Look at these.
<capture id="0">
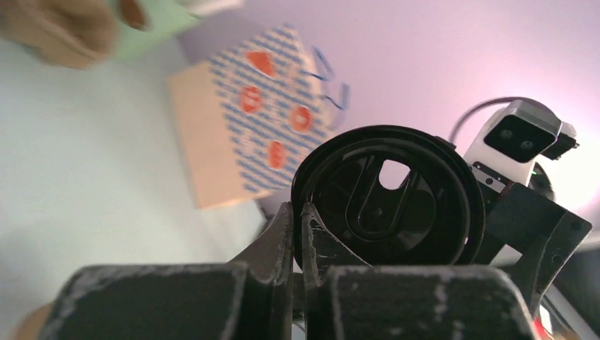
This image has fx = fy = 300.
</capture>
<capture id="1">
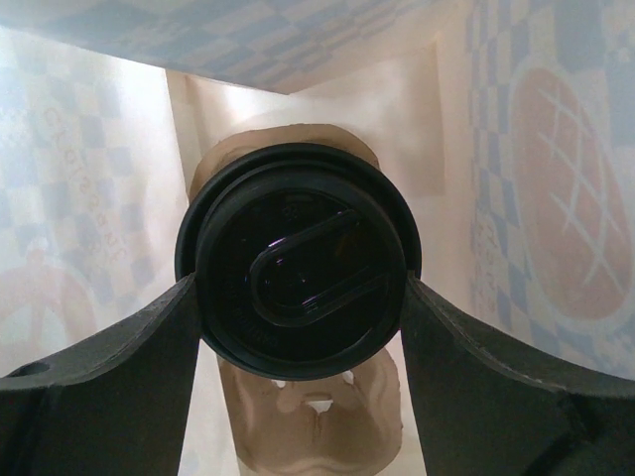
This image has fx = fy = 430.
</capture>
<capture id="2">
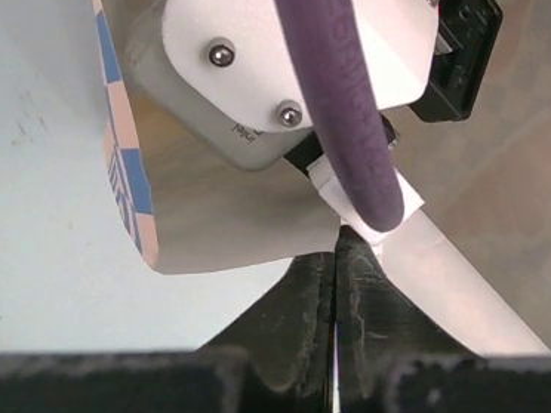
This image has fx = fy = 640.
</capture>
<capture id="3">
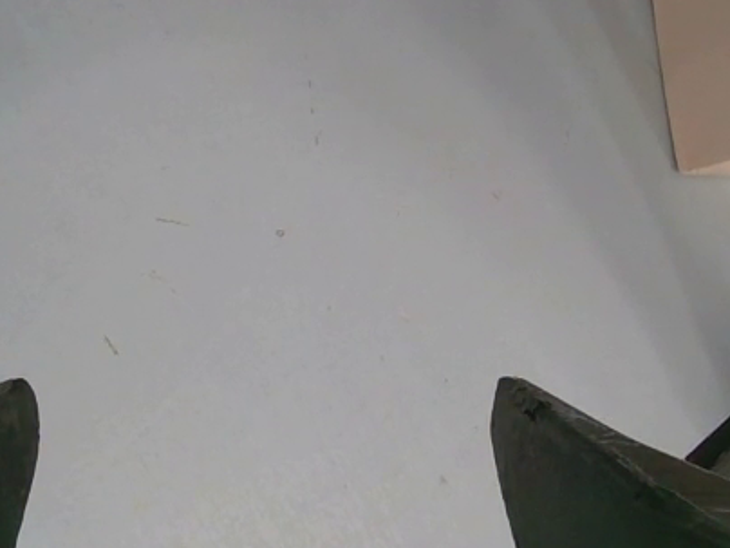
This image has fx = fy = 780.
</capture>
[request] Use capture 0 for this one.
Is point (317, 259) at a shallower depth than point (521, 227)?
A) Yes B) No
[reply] A
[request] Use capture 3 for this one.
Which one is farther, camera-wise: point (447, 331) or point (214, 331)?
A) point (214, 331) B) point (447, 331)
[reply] B
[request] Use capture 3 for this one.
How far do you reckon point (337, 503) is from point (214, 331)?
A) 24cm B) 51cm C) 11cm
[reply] C
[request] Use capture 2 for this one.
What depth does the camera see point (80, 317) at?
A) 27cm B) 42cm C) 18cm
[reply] B
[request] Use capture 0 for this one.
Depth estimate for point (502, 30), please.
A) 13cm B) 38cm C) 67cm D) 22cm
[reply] C
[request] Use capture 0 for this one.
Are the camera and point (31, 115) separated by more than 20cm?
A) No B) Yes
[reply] B
